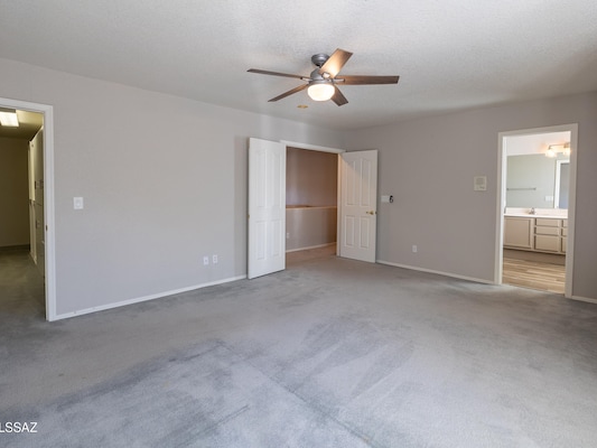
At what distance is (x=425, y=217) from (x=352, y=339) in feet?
10.6

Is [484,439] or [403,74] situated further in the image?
[403,74]

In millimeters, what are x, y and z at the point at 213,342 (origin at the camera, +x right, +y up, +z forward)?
(-726, -1011, 2930)

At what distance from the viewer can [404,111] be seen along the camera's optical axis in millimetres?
4961

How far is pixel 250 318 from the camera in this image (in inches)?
136

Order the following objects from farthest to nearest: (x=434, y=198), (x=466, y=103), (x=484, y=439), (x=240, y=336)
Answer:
(x=434, y=198) → (x=466, y=103) → (x=240, y=336) → (x=484, y=439)

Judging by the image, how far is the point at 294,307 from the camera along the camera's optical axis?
12.5 feet

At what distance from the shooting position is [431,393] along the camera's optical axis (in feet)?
7.15

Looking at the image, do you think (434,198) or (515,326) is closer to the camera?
(515,326)

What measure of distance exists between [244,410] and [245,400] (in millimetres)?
99

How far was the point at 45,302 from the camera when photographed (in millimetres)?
3788

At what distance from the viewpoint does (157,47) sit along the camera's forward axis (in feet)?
9.29

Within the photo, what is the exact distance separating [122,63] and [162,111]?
96cm

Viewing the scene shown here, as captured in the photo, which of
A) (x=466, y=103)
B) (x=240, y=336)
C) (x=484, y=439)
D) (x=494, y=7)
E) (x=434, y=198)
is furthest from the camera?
(x=434, y=198)

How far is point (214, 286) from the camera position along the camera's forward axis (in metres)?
4.67

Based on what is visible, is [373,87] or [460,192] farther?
[460,192]

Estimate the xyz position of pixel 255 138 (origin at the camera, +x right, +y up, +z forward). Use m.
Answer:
(-0.63, 1.28, 5.12)

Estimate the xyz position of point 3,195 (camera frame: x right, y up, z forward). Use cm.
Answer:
(-643, 62, 755)

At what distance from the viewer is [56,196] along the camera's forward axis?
135 inches

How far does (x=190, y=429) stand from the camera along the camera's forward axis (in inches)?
72.7

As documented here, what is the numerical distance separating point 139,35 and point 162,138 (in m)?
1.62

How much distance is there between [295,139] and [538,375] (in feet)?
14.8

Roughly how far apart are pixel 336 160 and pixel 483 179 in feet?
14.5
